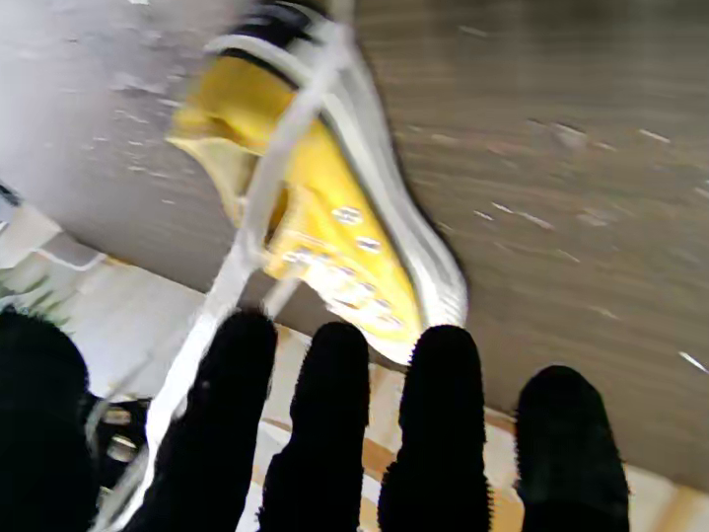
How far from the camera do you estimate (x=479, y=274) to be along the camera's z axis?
0.999 feet

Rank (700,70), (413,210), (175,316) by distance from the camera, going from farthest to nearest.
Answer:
(175,316), (413,210), (700,70)

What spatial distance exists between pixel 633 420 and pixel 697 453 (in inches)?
1.45

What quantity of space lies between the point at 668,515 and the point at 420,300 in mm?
253

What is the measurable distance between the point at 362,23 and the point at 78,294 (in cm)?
71.7

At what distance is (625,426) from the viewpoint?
1.215 ft

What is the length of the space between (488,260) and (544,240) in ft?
0.133

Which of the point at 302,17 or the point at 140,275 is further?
the point at 140,275

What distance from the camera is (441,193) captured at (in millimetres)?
258

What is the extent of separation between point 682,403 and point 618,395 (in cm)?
3.7

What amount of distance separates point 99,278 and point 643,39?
77.3 cm

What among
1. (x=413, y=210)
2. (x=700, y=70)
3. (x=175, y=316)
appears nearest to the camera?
(x=700, y=70)

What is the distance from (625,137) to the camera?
0.186 m

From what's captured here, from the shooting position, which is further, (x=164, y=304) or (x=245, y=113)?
(x=164, y=304)

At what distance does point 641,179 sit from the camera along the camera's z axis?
0.197m

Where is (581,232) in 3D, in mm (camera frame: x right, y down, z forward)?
(90, -13, 235)

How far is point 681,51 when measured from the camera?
0.509ft

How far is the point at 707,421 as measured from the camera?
1.021 ft

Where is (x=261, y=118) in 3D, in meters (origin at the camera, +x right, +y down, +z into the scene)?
(-0.032, -0.050, 0.182)

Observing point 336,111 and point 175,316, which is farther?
point 175,316

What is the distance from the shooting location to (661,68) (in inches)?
6.34

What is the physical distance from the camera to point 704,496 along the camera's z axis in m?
0.385

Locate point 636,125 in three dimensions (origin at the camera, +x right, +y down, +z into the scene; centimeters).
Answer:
(8.5, -4.3, 18.1)
